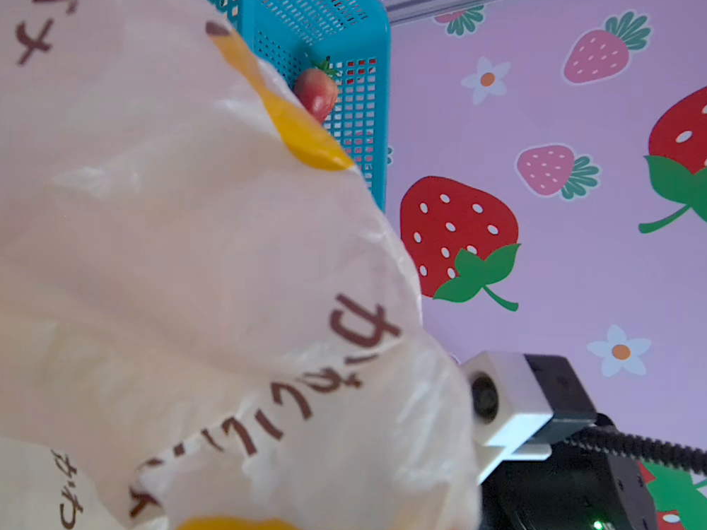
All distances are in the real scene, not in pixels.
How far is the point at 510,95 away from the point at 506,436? 0.642m
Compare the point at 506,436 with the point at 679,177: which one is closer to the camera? The point at 506,436
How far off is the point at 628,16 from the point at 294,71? 0.436m
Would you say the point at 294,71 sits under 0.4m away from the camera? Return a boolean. False
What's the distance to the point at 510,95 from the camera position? 0.784m
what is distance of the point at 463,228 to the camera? 0.807m
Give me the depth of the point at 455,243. 0.811m
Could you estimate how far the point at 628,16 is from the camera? 0.742m
